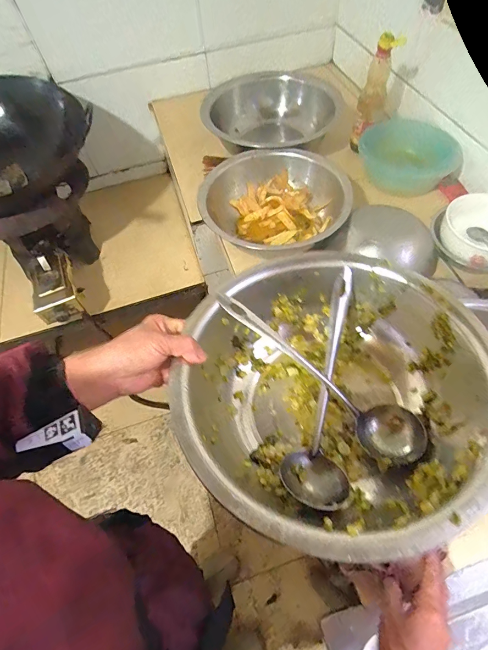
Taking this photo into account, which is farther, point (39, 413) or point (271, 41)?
point (271, 41)

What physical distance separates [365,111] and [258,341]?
70.9 centimetres

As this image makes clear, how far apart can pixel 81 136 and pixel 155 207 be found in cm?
39.3

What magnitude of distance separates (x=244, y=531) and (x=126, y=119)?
144.3 cm

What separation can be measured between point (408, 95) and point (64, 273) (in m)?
1.017

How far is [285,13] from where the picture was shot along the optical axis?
3.682 feet

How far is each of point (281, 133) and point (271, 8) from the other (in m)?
0.447

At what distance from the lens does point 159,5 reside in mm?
975

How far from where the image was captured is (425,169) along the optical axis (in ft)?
2.702

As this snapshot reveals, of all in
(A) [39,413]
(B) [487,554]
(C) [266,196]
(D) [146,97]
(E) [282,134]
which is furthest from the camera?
(D) [146,97]

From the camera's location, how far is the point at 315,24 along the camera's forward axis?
1162 millimetres

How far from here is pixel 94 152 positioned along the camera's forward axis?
4.032 ft

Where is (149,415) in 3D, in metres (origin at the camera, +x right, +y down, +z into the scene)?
(-0.375, 0.360, 1.436)

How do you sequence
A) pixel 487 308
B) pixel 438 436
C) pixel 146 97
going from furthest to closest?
pixel 146 97 → pixel 487 308 → pixel 438 436

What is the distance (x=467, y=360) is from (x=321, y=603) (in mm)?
1086

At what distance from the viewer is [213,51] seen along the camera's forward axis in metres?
1.097

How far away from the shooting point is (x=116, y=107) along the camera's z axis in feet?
3.697

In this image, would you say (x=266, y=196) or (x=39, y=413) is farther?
(x=266, y=196)

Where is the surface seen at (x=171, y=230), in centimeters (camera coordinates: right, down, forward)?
(-24.3, -32.0, 120.7)

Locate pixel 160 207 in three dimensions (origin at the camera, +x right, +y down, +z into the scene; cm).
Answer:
(-28.7, -40.5, 123.3)

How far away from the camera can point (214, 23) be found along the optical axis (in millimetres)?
1069

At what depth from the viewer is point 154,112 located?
109.0 centimetres

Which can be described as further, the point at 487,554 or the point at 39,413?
the point at 487,554
